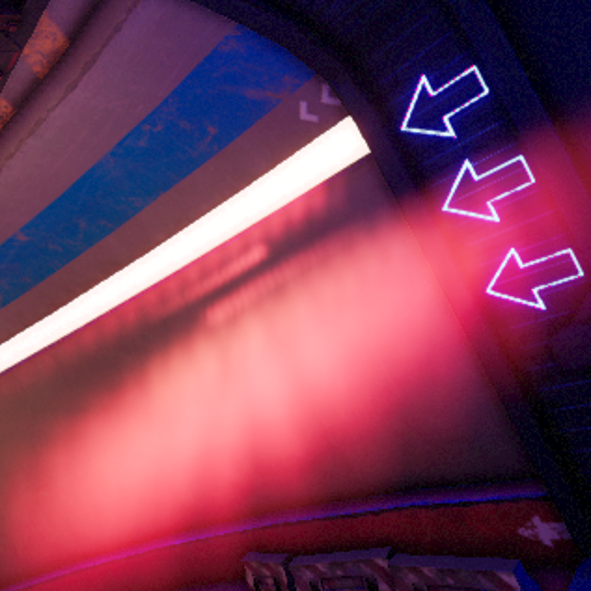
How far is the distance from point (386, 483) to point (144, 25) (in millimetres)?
10005

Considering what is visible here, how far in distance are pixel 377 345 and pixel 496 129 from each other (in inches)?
190

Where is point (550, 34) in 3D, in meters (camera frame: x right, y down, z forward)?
(3.21, -3.33, 7.85)

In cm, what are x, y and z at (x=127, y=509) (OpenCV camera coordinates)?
(-496, 625, 1720)

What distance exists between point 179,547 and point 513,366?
10.7m

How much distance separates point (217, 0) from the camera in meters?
7.97

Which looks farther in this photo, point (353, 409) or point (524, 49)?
point (353, 409)

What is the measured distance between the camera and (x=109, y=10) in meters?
8.56

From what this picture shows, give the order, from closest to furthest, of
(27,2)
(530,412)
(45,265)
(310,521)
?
1. (27,2)
2. (530,412)
3. (310,521)
4. (45,265)

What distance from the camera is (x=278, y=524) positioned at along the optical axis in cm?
1422

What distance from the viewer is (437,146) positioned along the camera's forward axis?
9224 mm

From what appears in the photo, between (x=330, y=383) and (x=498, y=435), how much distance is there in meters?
3.42

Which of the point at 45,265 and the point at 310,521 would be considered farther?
the point at 45,265

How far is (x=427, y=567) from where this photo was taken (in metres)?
10.6

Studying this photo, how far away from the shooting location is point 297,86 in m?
10.1

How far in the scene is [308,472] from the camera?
14.0 metres

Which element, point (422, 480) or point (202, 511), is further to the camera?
point (202, 511)

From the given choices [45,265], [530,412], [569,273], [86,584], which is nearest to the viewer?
[569,273]

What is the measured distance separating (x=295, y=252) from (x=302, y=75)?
3645 mm

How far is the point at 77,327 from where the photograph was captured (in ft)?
55.0

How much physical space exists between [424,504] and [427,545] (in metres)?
0.93

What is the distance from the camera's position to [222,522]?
15842 millimetres

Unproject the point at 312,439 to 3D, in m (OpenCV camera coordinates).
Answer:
(0.31, 3.22, 13.62)
